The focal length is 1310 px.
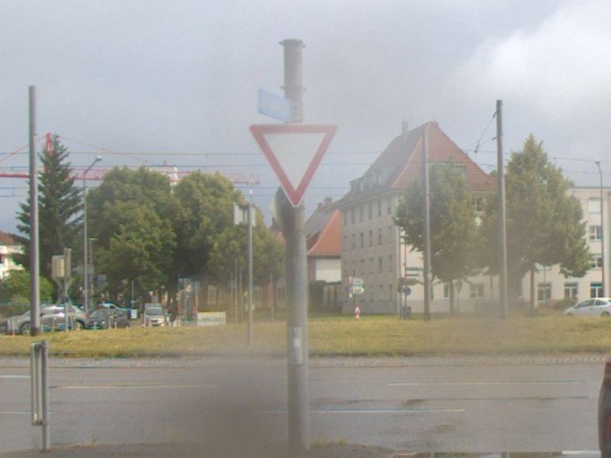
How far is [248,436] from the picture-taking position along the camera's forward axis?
39.3ft

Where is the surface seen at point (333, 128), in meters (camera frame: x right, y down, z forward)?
(0.27, -0.89, 12.25)

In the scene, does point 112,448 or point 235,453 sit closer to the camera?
point 235,453

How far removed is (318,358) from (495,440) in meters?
18.2

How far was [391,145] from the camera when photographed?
39.9 ft

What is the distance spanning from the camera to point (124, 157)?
1206 cm

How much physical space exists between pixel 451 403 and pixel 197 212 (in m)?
6.79

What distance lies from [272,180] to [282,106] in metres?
0.68

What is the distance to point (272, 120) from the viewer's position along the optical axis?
12.5 metres

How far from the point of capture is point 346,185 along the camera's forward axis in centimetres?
1221

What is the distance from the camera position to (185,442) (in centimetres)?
1224

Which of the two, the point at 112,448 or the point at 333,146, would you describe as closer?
the point at 333,146

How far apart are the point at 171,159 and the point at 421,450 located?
3752mm

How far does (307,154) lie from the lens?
40.0ft

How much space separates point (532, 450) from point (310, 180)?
3.62 metres

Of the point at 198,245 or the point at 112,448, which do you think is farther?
the point at 112,448

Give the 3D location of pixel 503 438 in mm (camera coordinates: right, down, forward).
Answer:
(1465, 1483, 9591)

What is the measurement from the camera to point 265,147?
1217 centimetres

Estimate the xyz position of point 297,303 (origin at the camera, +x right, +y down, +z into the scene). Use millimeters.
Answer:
(-398, 3581, 66652)

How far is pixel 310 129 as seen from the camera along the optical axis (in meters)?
12.2

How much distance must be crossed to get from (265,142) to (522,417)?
12.4 ft
